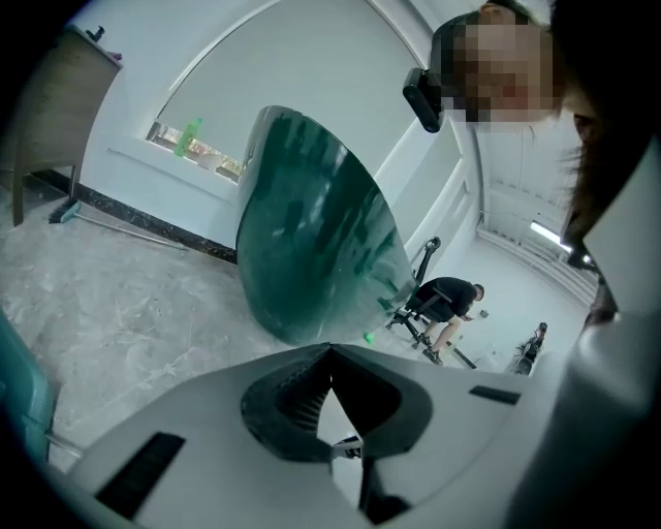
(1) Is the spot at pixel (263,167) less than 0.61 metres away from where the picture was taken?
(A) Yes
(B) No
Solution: A
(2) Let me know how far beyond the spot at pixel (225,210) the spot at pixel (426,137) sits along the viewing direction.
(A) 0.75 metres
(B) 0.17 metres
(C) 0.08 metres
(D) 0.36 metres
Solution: D
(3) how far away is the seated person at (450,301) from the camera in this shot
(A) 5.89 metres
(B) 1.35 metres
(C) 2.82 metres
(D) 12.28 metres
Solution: B
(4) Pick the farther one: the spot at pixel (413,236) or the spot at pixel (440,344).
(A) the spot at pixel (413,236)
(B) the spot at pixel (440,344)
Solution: A
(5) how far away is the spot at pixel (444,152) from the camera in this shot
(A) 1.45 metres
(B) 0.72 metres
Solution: A
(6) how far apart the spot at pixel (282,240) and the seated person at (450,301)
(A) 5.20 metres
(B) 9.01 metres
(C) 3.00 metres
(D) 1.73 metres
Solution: D
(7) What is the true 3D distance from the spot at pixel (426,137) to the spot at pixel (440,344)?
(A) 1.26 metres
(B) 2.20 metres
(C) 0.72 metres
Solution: B
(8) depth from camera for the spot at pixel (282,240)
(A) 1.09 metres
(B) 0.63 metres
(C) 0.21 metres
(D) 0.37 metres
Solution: D
